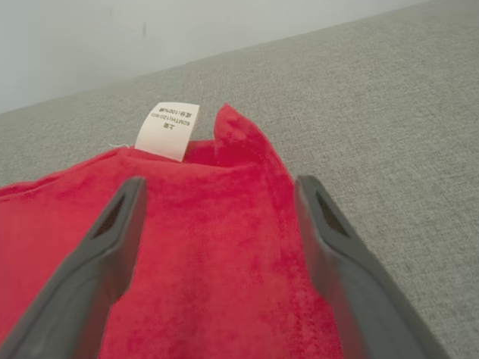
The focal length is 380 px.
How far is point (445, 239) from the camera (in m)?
0.136
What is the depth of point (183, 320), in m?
0.129
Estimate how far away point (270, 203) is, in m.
0.160
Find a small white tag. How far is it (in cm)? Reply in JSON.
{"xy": [164, 135], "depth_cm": 18.9}
